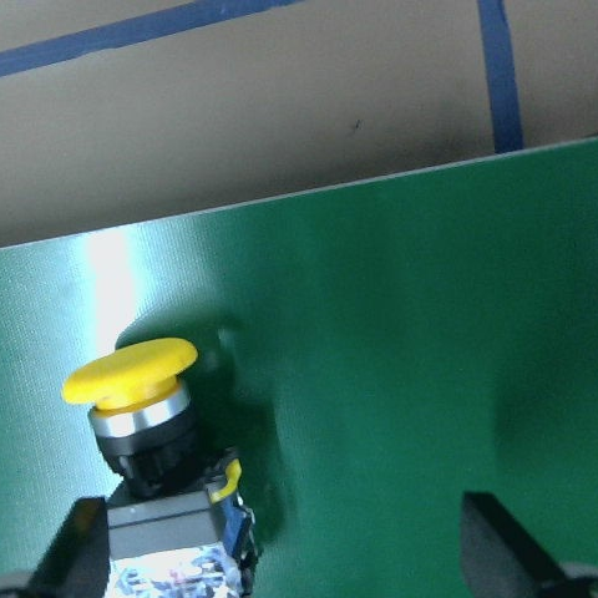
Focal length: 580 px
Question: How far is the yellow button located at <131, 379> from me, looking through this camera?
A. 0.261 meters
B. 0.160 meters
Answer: B

